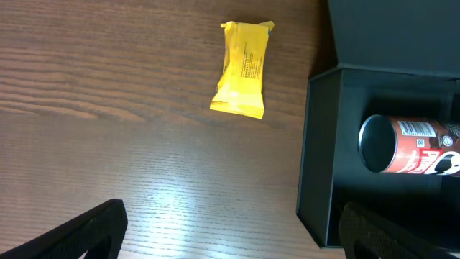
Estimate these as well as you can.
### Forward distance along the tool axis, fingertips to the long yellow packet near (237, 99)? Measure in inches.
About 7.6 inches

